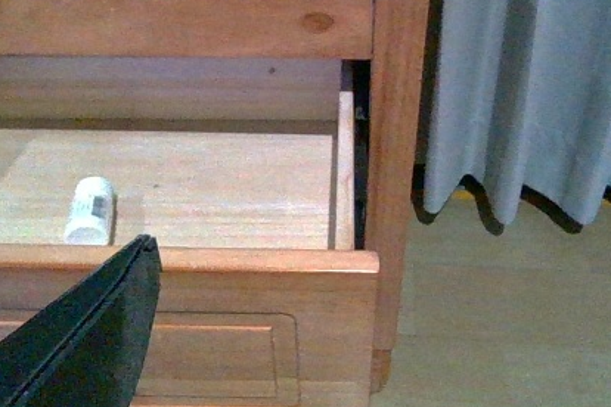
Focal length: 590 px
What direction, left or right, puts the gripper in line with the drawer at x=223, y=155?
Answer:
It's left for the drawer at x=223, y=155.
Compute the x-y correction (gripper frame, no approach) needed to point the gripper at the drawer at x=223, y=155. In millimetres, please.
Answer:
You'd move 118 mm to the left and 212 mm down.
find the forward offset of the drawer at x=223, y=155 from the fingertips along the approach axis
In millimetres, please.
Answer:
Estimated 359 mm.
